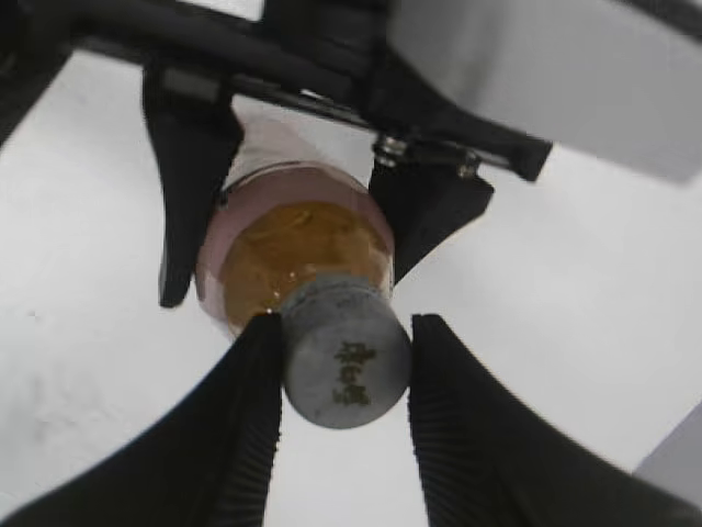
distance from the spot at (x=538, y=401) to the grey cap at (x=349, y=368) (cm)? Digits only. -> 35.4
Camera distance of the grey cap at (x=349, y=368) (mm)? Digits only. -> 108
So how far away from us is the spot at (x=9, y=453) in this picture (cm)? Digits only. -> 32.0
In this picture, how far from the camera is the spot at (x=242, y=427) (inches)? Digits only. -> 3.1
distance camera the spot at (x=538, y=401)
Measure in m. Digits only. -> 0.417
